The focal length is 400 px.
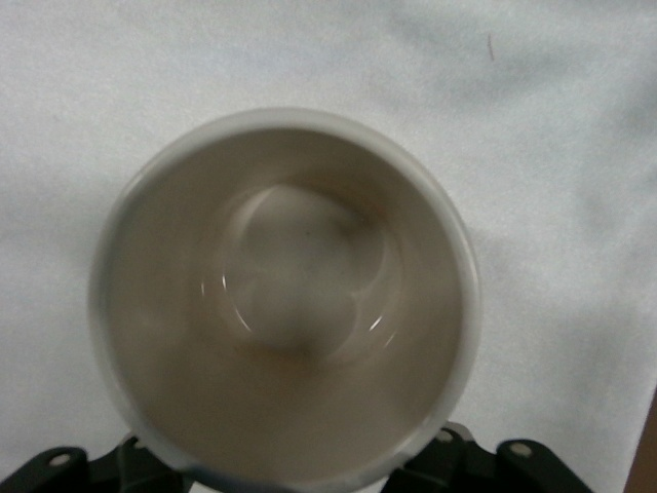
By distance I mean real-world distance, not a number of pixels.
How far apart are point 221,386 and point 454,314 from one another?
9.1 cm

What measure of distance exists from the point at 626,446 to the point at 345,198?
0.165 m

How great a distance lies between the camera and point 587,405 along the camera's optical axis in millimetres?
172

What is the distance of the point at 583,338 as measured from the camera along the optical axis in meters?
0.171

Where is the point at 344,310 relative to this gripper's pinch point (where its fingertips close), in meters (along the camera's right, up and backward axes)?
(0.016, 0.034, -0.001)

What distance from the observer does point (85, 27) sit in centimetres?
17.2

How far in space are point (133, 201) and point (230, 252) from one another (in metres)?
0.065

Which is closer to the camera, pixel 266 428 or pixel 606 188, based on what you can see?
pixel 266 428

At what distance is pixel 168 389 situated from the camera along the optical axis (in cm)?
10.5

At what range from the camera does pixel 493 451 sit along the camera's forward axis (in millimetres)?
173

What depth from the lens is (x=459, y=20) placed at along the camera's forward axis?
6.62 inches

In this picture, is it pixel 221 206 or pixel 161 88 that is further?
pixel 161 88

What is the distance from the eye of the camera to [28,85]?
173mm

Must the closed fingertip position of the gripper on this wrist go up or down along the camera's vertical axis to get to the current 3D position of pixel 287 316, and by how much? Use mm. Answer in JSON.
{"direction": "up", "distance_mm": 31}

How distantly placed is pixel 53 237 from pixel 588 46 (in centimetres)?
24.6

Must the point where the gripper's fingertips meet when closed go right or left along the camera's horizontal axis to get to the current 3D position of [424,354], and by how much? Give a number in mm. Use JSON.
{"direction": "right", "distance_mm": 43}

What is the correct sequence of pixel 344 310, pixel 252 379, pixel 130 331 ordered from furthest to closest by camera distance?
pixel 344 310
pixel 252 379
pixel 130 331

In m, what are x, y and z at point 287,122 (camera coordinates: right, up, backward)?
(-0.017, 0.051, -0.161)

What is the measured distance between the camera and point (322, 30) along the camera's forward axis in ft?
0.557

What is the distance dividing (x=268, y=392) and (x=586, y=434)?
0.465 feet

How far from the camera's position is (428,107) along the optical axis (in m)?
0.170

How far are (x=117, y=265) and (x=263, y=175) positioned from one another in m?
0.063

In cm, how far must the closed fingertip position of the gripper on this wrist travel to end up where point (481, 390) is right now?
7.7

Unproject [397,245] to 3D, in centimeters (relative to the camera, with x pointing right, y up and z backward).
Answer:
(2.7, 0.1, -16.0)

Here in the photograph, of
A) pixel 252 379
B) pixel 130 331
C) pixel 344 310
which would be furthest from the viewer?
pixel 344 310

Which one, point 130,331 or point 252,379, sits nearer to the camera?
point 130,331

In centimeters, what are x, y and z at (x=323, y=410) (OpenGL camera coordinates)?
(-0.2, -5.0, -12.1)
